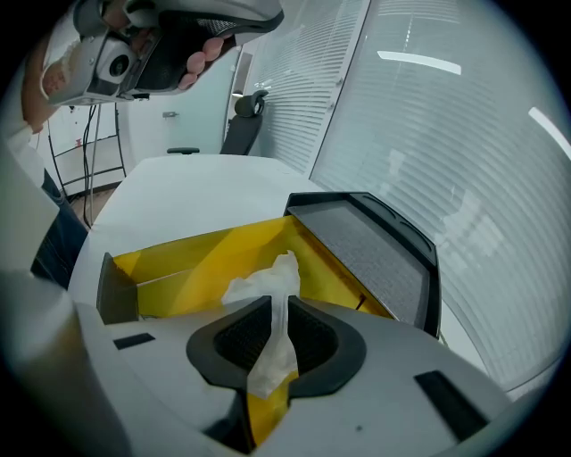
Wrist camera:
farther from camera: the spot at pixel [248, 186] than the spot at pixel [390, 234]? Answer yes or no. Yes.
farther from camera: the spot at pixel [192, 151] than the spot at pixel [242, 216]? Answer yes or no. Yes.
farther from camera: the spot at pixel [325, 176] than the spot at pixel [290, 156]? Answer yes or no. No.
